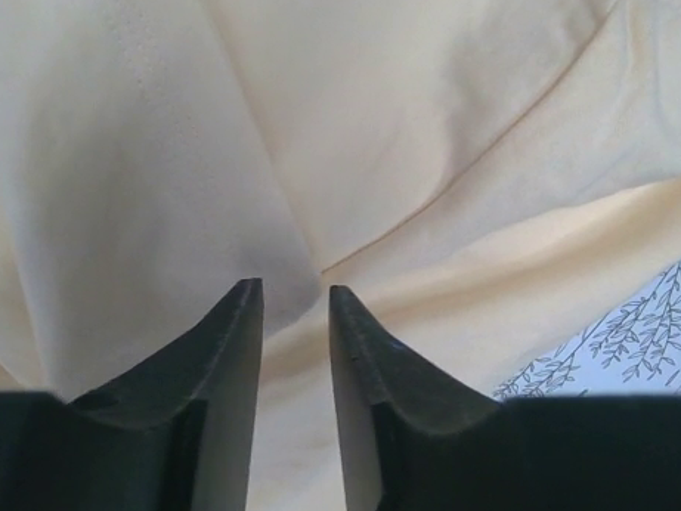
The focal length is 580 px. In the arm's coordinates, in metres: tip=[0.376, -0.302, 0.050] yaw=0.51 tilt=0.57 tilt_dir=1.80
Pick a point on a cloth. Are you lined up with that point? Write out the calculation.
Cloth: pixel (460, 93)
Going straight down, the gripper lands at: (283, 270)
Offset right in the image: about 0.045 m
Offset up in the image: about 0.049 m
Image right, in the arm's axes = (cos(yaw), sin(yaw)) = (cos(0.51), sin(0.51)) = (0.873, 0.488)
Image up, in the arm's axes = (-sin(yaw), cos(yaw)) = (-0.488, 0.873)
Move = offset right * image right + offset up * image up = 0.045 * (0.873, 0.488) + 0.049 * (-0.488, 0.873) = (0.015, 0.065) m
New position = tip + move = (0.376, -0.302) + (0.015, 0.065) = (0.391, -0.237) m
Length of the move = sqrt(0.015^2 + 0.065^2) = 0.067 m
Lined up (within 0.02 m)? 0.067 >= 0.02, so no
